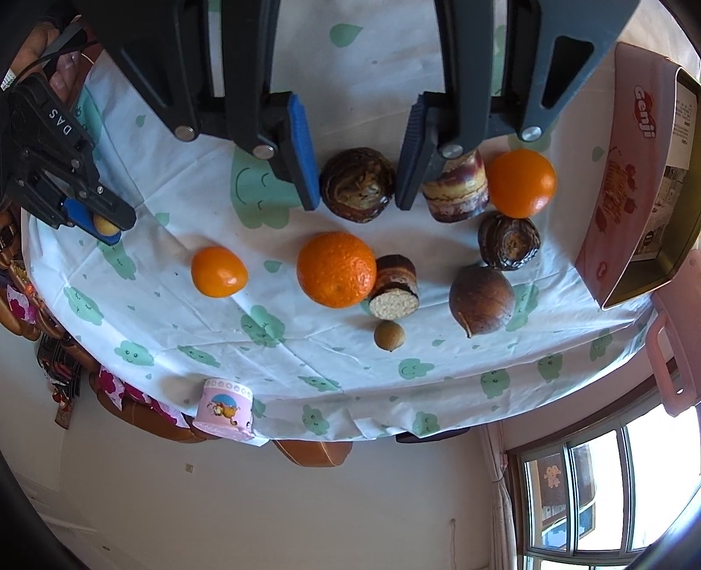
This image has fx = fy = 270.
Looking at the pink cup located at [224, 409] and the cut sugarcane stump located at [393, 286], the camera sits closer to the cut sugarcane stump.
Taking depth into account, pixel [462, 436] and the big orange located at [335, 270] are 259.8 cm apart.
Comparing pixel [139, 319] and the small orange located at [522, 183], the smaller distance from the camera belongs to the small orange located at [522, 183].
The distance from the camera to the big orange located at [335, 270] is 14.1 cm.
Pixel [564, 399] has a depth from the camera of 111.6 cm.
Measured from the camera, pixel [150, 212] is 13.9 cm away.
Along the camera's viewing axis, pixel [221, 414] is 31.7 cm out.
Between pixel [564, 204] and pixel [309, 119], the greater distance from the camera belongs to pixel [564, 204].
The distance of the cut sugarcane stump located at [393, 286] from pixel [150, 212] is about 17.0 cm.
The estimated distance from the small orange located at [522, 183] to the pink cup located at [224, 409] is 43.3 cm.
